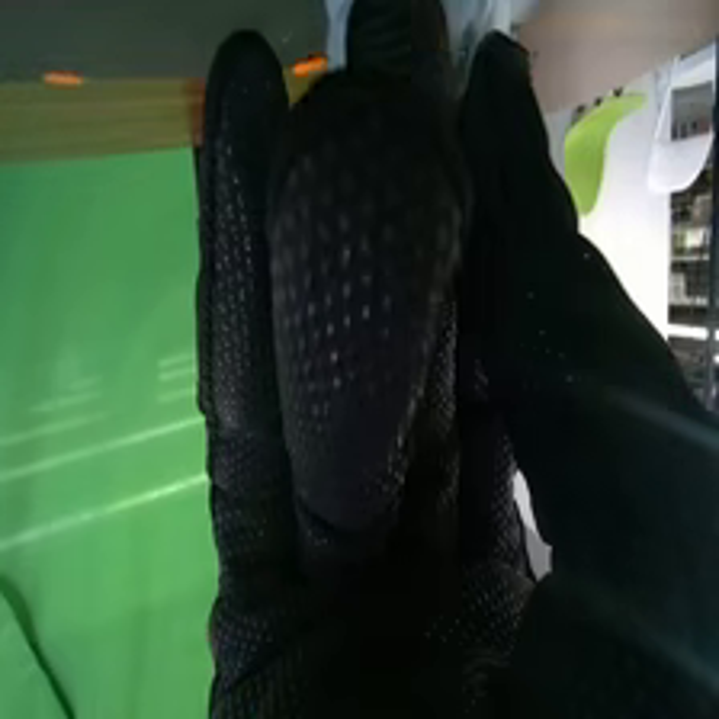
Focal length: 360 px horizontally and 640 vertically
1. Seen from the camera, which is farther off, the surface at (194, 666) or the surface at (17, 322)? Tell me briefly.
It would be the surface at (194, 666).
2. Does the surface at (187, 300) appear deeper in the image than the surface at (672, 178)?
no
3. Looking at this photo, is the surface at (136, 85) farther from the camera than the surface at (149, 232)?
no
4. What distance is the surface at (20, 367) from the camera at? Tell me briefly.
Roughly 40.0 inches from the viewpoint.
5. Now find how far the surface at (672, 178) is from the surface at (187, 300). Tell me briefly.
approx 99.8 inches
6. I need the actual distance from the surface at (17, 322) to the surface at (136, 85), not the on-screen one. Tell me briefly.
They're about 44.0 inches apart.
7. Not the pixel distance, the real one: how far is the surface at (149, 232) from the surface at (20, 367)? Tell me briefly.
Estimated: 15.7 inches.
